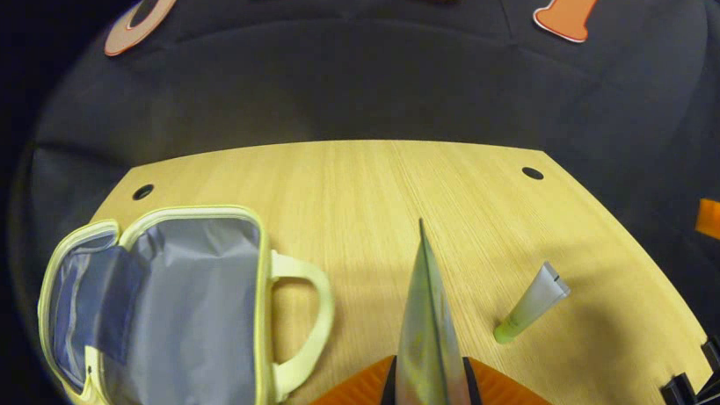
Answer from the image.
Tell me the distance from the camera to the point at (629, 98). 46.1 cm.
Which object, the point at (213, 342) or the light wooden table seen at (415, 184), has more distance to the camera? The light wooden table seen at (415, 184).
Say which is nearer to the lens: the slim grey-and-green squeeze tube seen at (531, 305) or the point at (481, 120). The slim grey-and-green squeeze tube seen at (531, 305).
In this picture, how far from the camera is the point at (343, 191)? 46.5 cm.
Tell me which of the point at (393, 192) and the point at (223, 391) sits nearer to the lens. The point at (223, 391).
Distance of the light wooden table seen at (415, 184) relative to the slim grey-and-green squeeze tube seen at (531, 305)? 32.5 cm.
